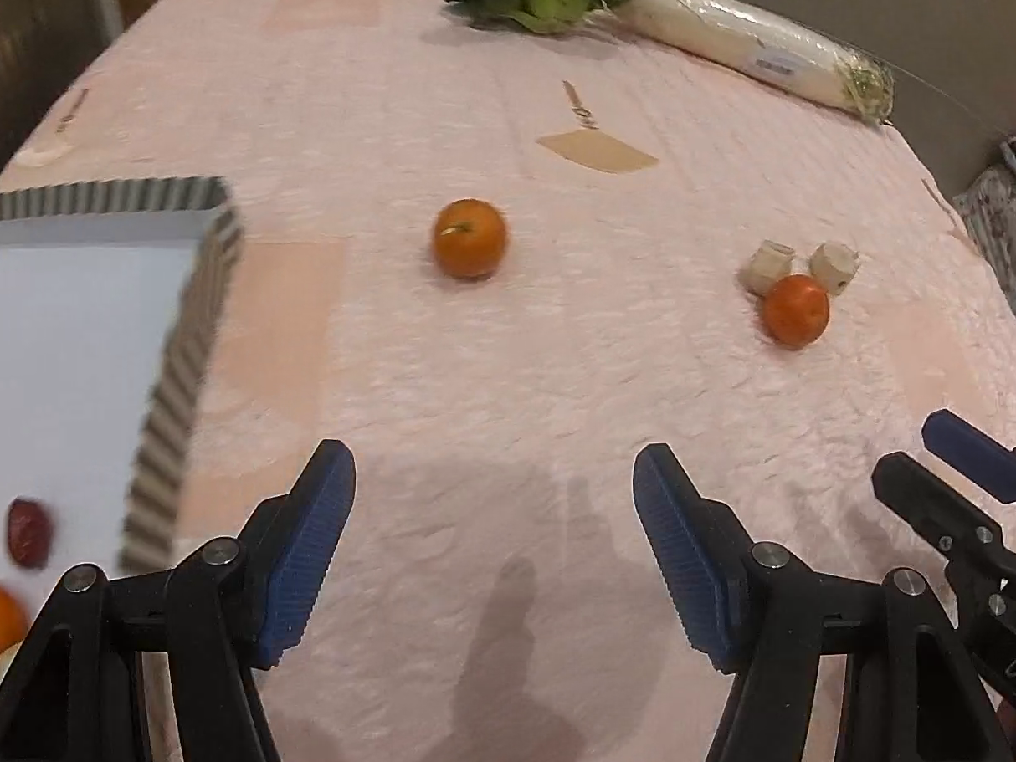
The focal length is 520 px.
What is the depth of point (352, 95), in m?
0.299
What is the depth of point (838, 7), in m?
0.595
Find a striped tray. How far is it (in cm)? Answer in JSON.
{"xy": [91, 207], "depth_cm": 19.0}
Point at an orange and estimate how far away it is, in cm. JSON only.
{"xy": [468, 229], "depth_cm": 20.6}
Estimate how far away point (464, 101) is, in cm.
30.9
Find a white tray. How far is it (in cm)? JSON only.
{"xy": [82, 354], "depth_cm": 17.4}
